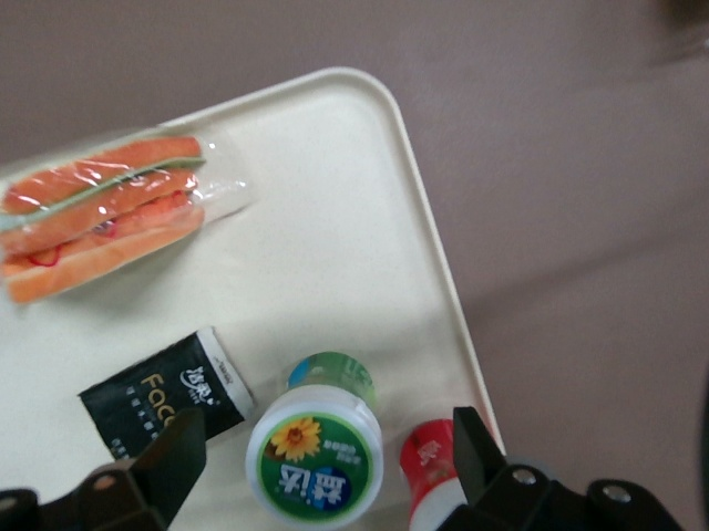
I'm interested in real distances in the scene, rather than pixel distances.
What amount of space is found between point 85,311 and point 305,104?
0.574 feet

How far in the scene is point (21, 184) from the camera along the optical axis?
5.77 inches

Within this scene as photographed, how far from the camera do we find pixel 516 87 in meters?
0.240

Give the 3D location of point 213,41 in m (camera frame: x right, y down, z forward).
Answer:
(-0.083, -0.128, 0.240)

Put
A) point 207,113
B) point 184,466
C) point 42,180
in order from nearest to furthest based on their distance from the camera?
point 184,466, point 42,180, point 207,113

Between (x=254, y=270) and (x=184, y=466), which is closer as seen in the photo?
(x=184, y=466)

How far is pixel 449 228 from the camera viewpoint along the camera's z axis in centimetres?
24.5

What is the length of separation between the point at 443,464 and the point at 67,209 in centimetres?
19.5

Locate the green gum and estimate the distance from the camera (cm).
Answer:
[316, 454], 16.5 cm

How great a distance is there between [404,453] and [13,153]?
0.928 ft

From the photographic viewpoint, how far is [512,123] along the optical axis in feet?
0.791

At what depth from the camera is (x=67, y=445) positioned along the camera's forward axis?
25.2cm

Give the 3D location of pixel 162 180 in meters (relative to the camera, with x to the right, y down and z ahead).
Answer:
(-0.097, -0.042, 0.210)

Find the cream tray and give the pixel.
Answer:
(334,254)

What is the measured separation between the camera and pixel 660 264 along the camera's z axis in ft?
0.804

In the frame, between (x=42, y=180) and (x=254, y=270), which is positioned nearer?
(x=42, y=180)

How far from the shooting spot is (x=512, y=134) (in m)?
0.242

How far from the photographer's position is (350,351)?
0.248 m

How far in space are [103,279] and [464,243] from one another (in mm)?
210
